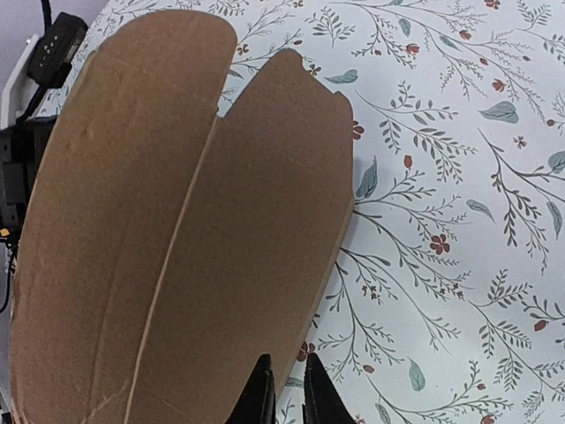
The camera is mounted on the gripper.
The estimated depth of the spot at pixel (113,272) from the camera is 3.3 in.
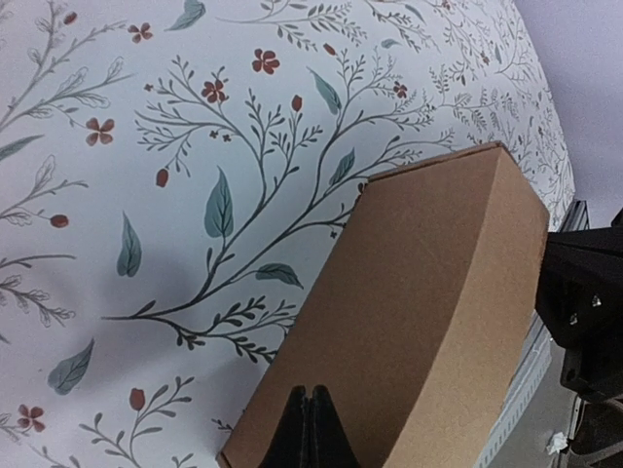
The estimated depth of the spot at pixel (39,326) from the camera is 4.1 in.
